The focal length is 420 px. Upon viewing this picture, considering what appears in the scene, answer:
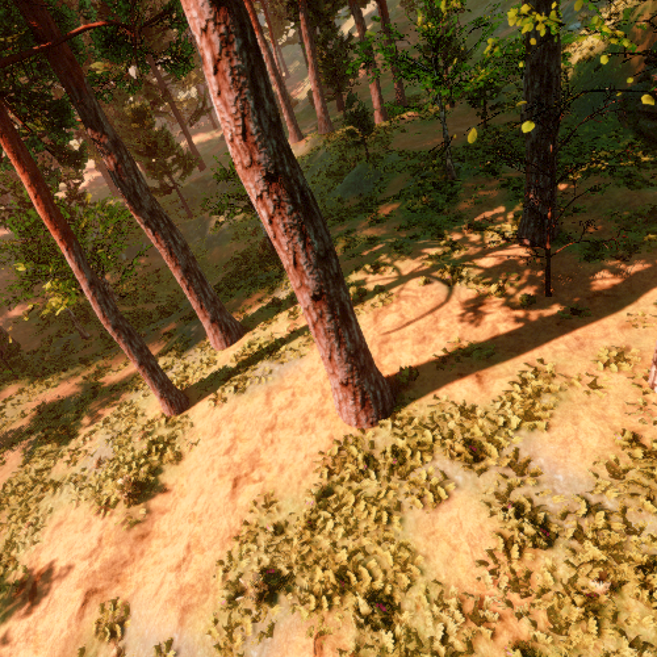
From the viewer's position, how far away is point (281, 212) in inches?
295

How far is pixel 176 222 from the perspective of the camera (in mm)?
33598

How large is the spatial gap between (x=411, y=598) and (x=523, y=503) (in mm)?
2736

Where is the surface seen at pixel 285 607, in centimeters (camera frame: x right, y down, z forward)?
(-85, 541, 807)

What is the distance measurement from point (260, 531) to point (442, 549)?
3.91 metres

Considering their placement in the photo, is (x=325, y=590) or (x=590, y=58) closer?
(x=325, y=590)

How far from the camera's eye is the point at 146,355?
12675 millimetres

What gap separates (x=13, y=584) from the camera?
34.7ft

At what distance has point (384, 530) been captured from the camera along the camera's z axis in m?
8.70

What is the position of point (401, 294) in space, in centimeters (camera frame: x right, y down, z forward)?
(241, -113, 1433)

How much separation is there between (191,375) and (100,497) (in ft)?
16.2

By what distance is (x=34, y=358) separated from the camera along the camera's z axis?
2233 cm

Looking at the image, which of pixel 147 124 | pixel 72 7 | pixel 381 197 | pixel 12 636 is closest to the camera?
pixel 12 636

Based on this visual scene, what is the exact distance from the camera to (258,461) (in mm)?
10972

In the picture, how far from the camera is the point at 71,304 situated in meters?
15.0

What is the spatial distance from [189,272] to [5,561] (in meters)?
9.91

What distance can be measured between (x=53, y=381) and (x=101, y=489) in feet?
34.1

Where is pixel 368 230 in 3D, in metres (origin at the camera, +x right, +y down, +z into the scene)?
(1.76, -4.43, 19.23)

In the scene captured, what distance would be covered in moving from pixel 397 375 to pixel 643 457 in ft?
17.2

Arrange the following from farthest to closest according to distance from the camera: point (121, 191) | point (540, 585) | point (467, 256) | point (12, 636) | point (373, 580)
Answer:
point (467, 256) > point (121, 191) > point (12, 636) > point (373, 580) > point (540, 585)

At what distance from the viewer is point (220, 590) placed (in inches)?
342

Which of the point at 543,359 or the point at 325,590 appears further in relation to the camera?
the point at 543,359

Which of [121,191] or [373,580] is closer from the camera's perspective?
[373,580]
